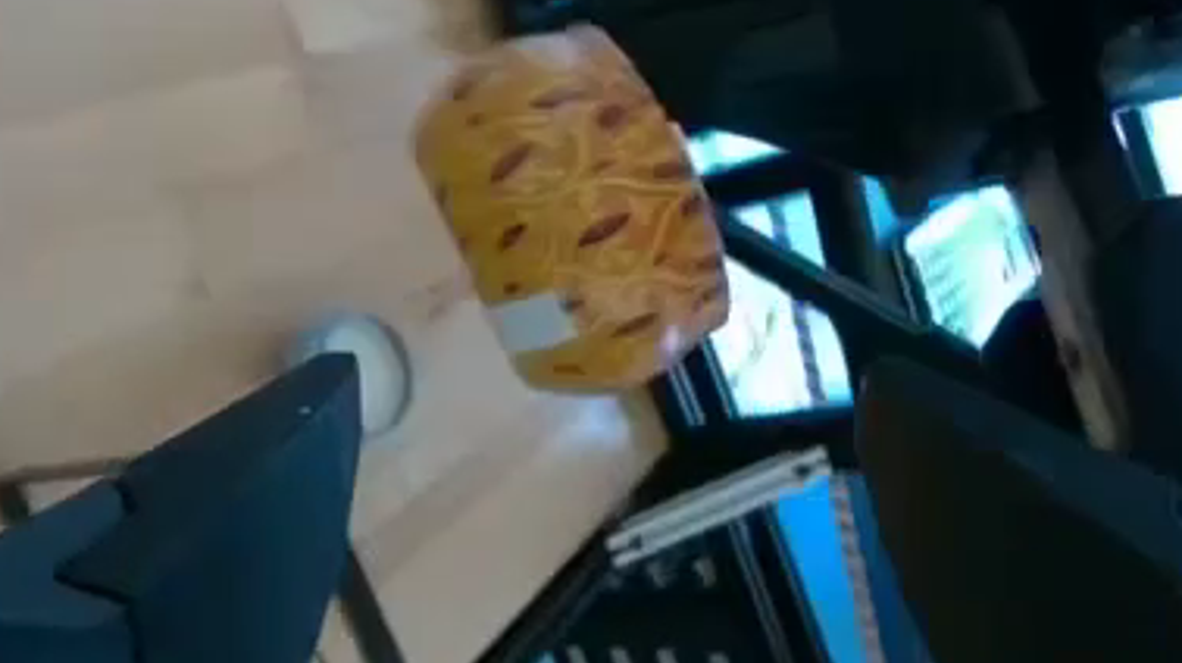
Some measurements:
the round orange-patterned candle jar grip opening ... 1.5 in.
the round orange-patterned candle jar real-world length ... 2.3 in.
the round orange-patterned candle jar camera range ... 5.9 in.
